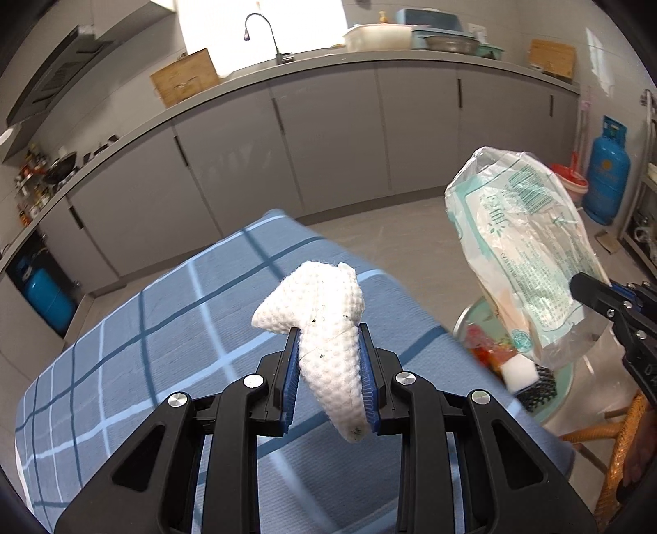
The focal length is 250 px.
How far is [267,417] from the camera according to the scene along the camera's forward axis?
2.57 inches

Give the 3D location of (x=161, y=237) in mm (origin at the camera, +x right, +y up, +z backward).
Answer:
(-835, 165, -1095)

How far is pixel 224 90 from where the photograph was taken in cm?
72.2

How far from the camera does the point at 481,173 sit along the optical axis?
0.136 m

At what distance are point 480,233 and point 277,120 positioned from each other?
37.65 inches

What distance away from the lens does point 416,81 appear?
2.608 ft

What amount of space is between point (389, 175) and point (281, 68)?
2.215 feet

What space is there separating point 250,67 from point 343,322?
158.0 centimetres

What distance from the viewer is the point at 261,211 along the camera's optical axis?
3.688 ft

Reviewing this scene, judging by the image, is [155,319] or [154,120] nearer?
[155,319]

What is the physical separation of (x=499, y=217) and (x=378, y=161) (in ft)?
3.350

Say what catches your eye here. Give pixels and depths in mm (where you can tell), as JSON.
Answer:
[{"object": "blue gas cylinder", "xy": [606, 173]}, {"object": "blue checked tablecloth", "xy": [173, 329], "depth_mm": 275}, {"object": "crumpled white paper towel", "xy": [325, 312], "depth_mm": 109}]

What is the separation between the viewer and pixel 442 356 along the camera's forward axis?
193 millimetres

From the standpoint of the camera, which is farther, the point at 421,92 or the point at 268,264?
the point at 421,92

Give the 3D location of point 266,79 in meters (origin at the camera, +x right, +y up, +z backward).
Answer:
(-0.219, 0.707, -0.730)

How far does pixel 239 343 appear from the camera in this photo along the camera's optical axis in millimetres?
248

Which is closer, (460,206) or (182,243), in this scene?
(460,206)

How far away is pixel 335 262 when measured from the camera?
12.02 inches
